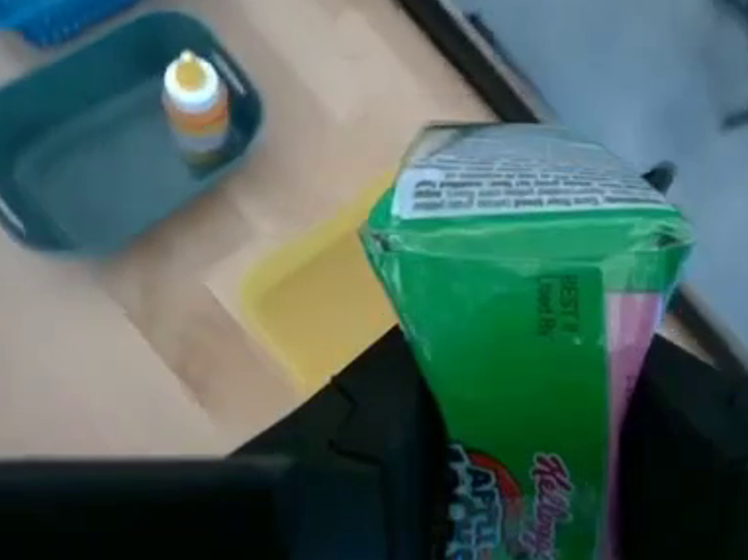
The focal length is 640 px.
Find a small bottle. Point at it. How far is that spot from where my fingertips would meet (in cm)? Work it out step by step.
Where the fingertips would meet: at (521, 333), depth ≈ 10.9 cm
Small bottle: at (194, 98), depth ≈ 33.8 cm
Ahead = object depth - fingertip depth = 33.8 - 10.9 = 22.9 cm
Right of the fingertips ≈ -15.2 cm
Down from the fingertips ≈ -8.5 cm
Total distance = √(ahead² + right² + down²) = √(22.9² + (-15.2)² + (-8.5)²) = 28.8 cm
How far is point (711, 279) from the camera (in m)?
1.46
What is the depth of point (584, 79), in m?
1.50
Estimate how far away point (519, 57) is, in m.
1.47
